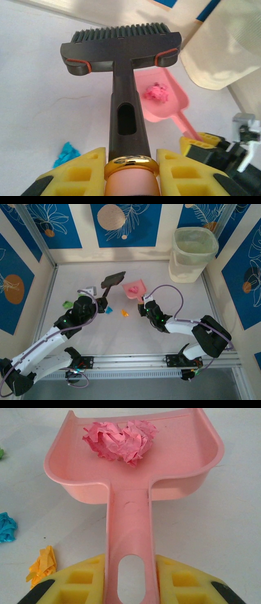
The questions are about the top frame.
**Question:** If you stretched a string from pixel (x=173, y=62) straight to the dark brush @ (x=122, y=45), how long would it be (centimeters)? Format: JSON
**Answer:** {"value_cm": 6.1}

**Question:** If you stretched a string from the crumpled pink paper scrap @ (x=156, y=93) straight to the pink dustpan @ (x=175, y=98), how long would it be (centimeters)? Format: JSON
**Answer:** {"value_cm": 7.2}

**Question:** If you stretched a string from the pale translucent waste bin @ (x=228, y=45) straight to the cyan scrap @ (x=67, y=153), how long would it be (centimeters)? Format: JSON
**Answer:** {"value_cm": 52.4}

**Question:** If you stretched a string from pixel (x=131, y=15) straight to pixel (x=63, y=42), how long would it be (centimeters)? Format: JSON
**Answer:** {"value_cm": 27.1}

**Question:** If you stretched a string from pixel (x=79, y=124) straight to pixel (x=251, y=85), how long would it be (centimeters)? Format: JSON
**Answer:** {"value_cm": 74.1}

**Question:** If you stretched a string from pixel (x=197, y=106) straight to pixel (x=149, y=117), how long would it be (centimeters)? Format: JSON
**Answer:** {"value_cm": 31.5}

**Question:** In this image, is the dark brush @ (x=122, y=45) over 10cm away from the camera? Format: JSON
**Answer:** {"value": true}

